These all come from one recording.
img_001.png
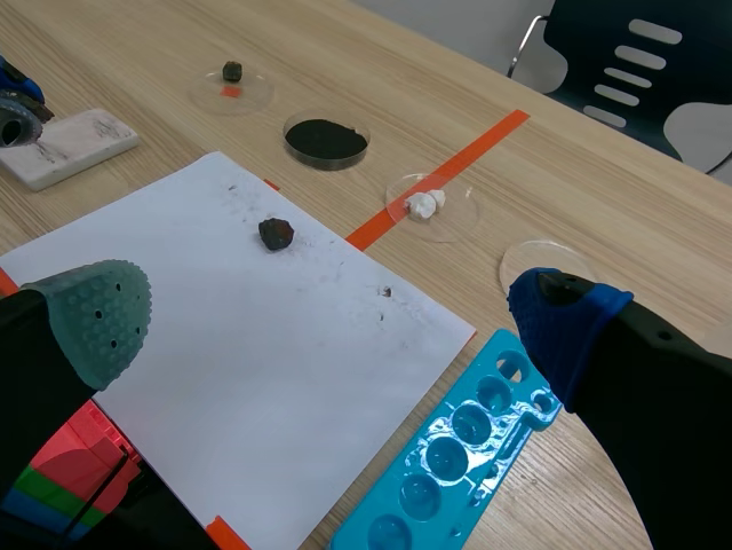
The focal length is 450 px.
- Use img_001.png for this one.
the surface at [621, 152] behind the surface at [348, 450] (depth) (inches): 9.9
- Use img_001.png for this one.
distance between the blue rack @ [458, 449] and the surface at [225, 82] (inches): 18.0
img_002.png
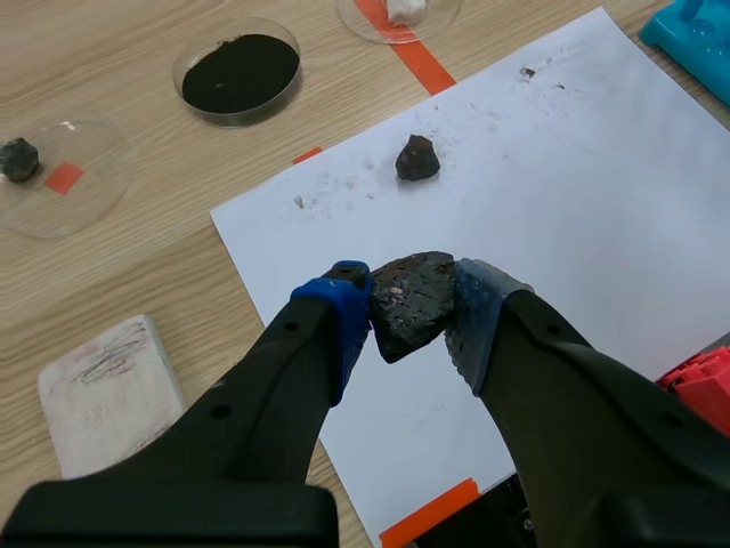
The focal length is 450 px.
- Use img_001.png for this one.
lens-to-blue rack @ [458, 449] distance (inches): 10.6
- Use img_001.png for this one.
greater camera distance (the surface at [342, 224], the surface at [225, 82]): surface at [225, 82]
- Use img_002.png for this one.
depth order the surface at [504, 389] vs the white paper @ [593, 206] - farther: white paper @ [593, 206]
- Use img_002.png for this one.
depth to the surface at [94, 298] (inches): 10.1
